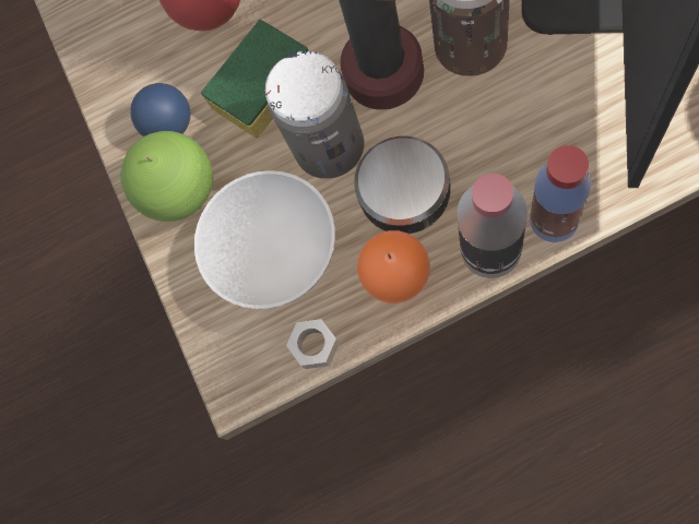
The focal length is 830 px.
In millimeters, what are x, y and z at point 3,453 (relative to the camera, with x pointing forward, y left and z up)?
(1596, 666, -369)

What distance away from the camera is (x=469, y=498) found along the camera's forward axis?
1.441 meters

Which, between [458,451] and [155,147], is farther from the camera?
[458,451]

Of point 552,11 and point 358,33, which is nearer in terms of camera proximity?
point 358,33

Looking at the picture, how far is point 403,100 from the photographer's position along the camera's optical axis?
0.781m

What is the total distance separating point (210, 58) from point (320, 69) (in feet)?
0.690

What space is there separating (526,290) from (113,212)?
0.846m

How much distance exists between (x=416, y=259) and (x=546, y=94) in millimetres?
214

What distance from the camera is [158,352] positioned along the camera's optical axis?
5.262ft

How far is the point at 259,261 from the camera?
30.14 inches

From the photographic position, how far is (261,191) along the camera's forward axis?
0.763m

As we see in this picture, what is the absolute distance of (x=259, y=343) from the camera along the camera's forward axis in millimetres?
748

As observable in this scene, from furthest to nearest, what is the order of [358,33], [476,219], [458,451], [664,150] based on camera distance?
[458,451], [664,150], [358,33], [476,219]

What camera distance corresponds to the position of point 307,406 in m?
1.530

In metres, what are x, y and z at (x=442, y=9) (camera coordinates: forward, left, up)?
(0.691, -0.078, 0.211)

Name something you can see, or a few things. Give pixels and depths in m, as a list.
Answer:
- nut (303,333): 0.729 m
- bottle (492,226): 0.623 m
- jar (315,114): 0.661 m

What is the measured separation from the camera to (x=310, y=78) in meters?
0.671

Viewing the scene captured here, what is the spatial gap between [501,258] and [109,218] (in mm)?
1200
